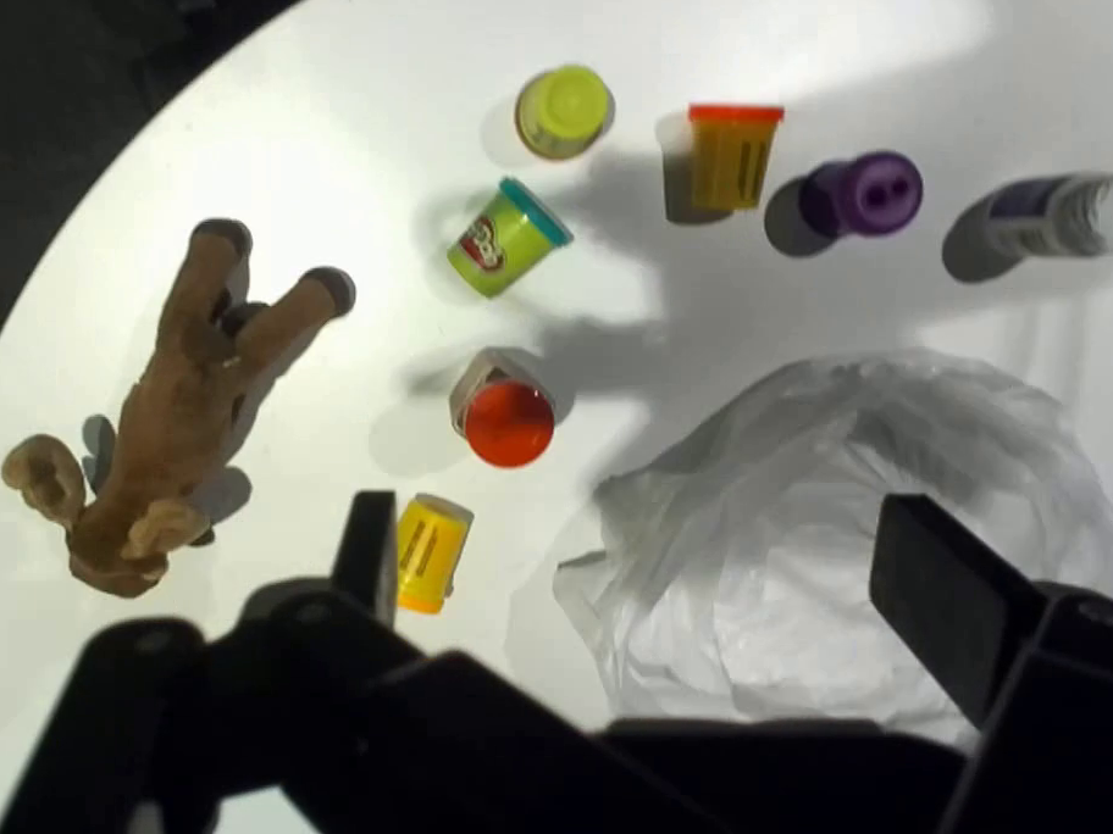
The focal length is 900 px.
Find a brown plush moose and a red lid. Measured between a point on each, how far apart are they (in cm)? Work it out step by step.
Brown plush moose: at (219, 344), depth ≈ 45.2 cm
Red lid: at (507, 427), depth ≈ 43.7 cm
Offset across the image ≈ 15.1 cm
Depth offset = 45.2 - 43.7 = 1.5 cm
Straight-line distance = √(offset across the image² + depth offset²) = √(15.1² + 1.5²) = 15.2 cm
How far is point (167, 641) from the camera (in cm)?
10.7
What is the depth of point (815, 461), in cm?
54.8
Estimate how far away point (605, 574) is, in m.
0.519
